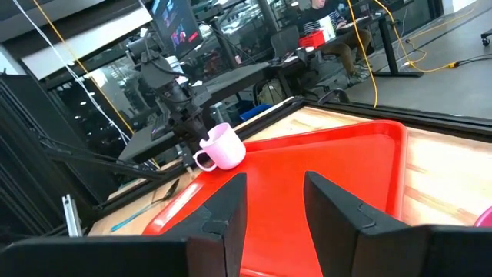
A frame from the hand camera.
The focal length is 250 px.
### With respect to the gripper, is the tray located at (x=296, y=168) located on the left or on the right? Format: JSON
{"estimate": "right"}

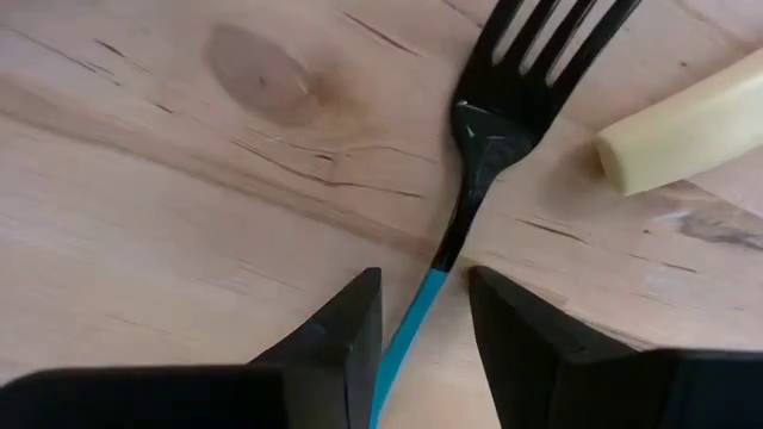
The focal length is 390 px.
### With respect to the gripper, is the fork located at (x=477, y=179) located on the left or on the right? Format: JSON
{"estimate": "right"}

